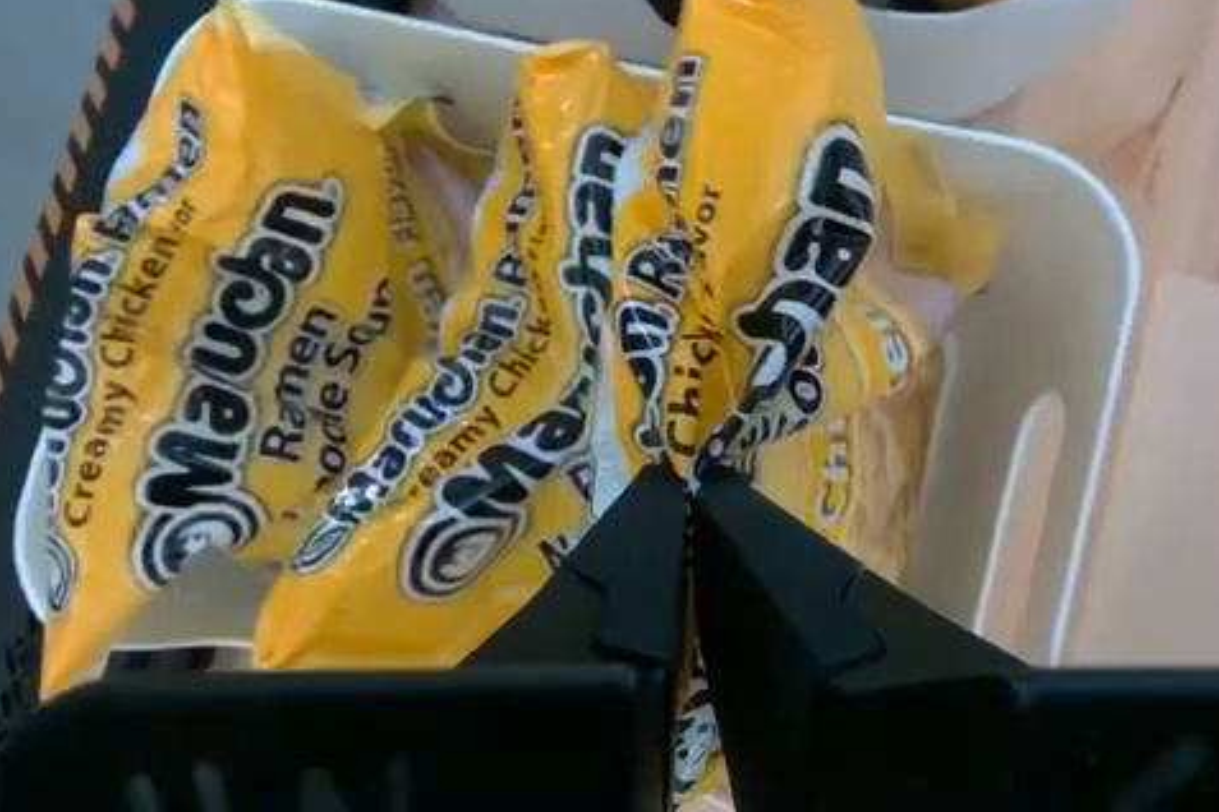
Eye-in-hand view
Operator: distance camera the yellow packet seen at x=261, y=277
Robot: 15.3cm
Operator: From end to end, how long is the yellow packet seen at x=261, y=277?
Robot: 11.9cm
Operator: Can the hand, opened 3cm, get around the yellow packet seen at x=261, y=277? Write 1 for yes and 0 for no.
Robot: 0
